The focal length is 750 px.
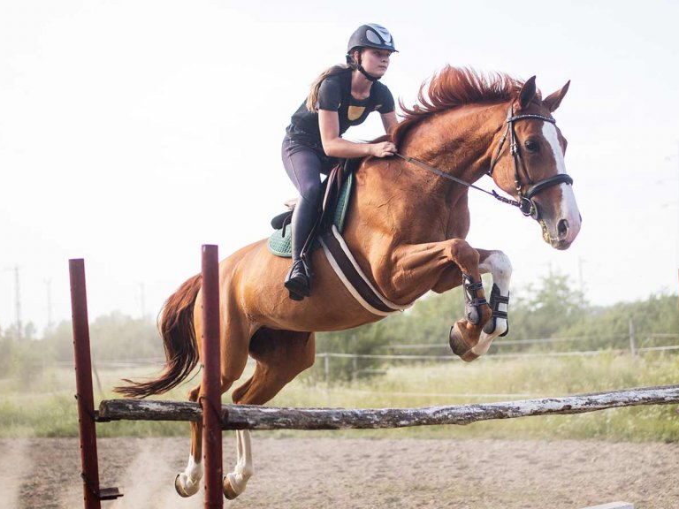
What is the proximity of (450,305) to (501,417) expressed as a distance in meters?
32.8

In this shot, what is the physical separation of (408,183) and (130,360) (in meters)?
16.9

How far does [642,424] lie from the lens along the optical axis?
9141mm

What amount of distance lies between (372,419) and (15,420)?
10.6 metres

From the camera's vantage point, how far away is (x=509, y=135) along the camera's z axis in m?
3.74

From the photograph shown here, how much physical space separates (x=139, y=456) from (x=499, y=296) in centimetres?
663

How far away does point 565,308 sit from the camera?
28087 mm

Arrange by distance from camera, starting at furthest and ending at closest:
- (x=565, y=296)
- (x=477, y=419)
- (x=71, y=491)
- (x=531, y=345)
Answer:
(x=565, y=296)
(x=531, y=345)
(x=71, y=491)
(x=477, y=419)

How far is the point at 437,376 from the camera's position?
1466cm

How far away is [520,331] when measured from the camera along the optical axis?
26872 millimetres

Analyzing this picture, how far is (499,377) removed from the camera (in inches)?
508

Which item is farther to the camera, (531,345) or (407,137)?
(531,345)

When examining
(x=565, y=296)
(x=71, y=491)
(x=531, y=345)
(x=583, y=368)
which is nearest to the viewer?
(x=71, y=491)

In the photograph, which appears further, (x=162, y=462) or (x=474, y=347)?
(x=162, y=462)

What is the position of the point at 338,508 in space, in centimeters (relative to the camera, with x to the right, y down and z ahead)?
(-1, 204, 605)

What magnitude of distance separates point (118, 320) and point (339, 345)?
10916mm

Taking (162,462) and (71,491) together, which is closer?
(71,491)

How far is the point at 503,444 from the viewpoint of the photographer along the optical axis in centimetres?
923

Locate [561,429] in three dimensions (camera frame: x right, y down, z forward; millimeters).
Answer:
(2880, 2261, 9687)

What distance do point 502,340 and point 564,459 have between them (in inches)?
626

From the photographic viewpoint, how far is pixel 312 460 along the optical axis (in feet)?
28.7

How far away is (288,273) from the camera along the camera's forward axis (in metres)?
4.04

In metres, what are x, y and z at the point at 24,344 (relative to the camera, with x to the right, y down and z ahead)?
(-6.18, 1.76, 14.95)
